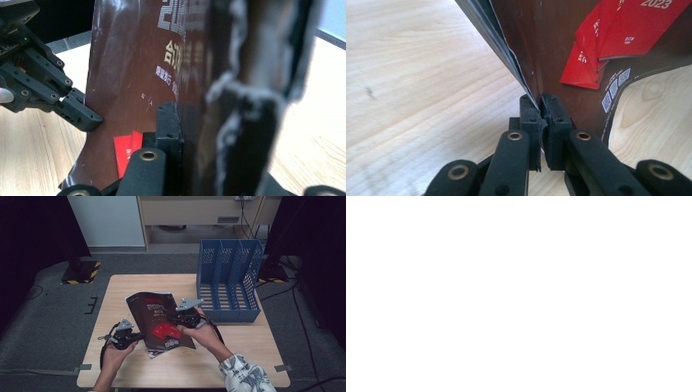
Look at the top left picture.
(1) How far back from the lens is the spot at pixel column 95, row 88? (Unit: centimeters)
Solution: The depth is 20.0 centimeters.
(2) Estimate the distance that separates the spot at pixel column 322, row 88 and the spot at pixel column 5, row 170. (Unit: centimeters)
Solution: The distance is about 42.9 centimeters.
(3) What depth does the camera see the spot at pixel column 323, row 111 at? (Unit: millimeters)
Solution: 300 millimeters, roughly.
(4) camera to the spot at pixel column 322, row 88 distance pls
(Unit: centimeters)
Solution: The spot at pixel column 322, row 88 sits about 33.0 centimeters away.
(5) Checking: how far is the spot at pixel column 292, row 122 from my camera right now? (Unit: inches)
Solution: The camera is 11.3 inches from the spot at pixel column 292, row 122.
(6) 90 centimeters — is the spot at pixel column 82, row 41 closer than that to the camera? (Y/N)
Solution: N
